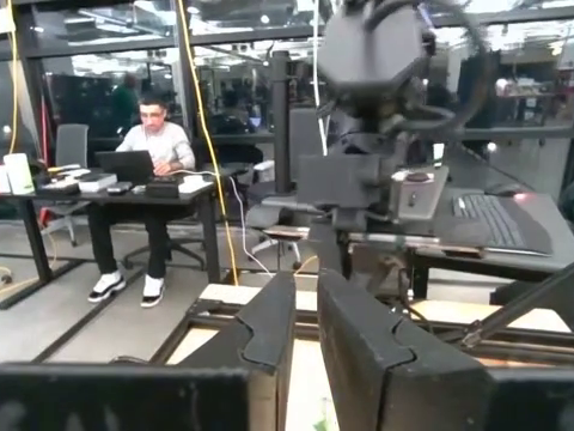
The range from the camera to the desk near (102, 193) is 2.19 m.
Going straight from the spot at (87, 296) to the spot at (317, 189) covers 2.89 m.
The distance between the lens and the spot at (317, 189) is 0.27 m.
